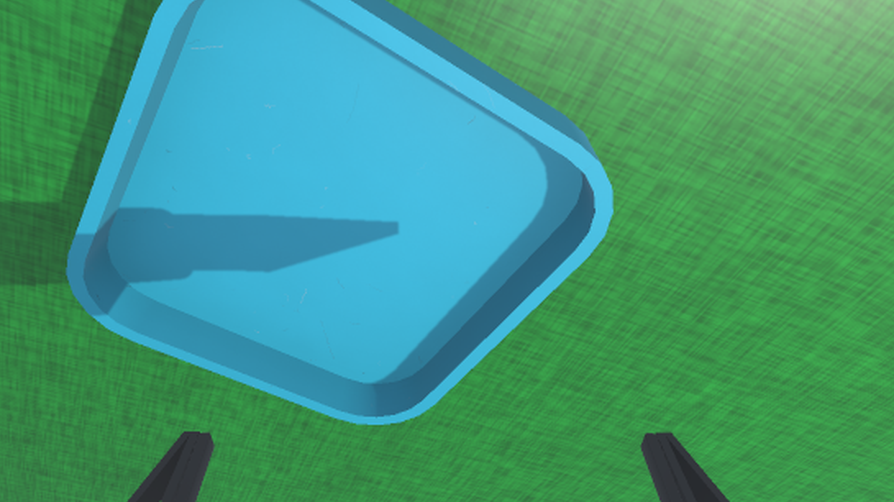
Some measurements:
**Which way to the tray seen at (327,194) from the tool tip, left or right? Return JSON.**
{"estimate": "left"}

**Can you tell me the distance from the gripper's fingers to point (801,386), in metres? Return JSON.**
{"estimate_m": 0.199}

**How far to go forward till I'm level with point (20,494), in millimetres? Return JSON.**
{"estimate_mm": 86}

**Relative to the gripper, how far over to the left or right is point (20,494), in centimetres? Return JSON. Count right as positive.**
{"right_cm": -21.0}

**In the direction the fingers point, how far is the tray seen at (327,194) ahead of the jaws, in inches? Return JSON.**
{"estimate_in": 3.2}

